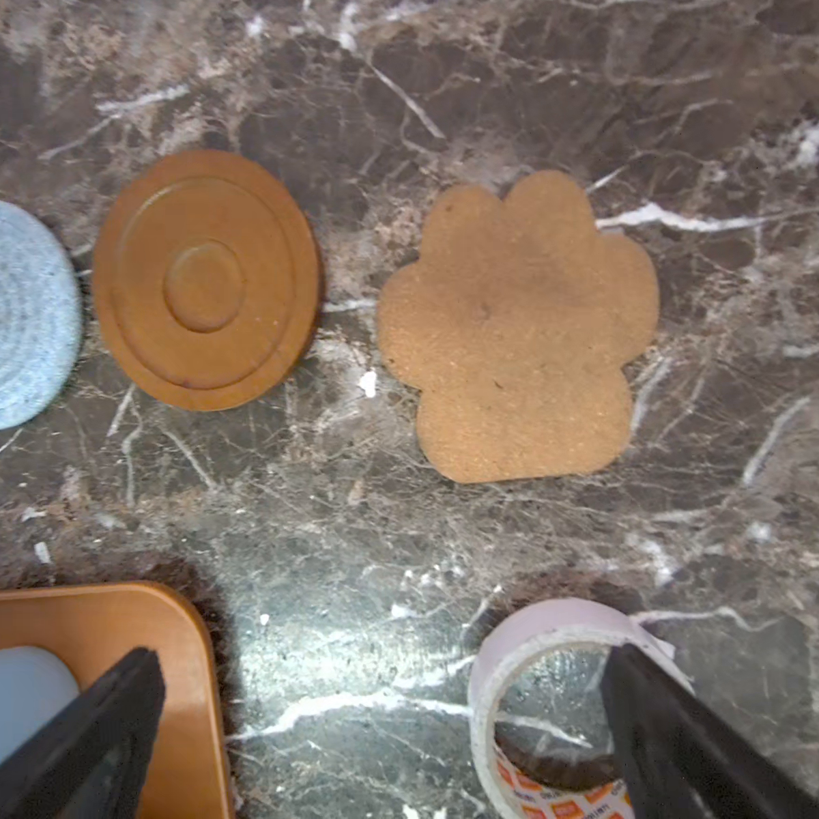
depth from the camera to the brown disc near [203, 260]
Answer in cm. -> 21.2 centimetres.
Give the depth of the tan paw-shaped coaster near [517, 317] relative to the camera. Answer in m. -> 0.197 metres.
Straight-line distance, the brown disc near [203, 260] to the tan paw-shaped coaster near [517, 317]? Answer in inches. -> 5.6 inches.
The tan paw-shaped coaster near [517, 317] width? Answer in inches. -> 4.6 inches.
